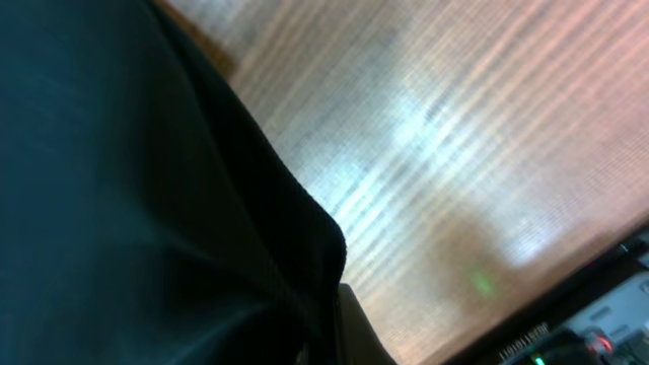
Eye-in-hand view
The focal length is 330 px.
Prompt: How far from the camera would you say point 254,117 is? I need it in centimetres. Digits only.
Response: 15.7

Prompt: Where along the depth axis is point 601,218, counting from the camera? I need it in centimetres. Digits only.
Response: 23.2

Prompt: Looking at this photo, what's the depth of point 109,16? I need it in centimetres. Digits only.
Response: 12.8

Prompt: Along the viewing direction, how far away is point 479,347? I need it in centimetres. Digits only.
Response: 26.0

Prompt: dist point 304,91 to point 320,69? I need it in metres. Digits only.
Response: 0.013

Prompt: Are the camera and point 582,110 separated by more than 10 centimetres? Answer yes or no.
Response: Yes.

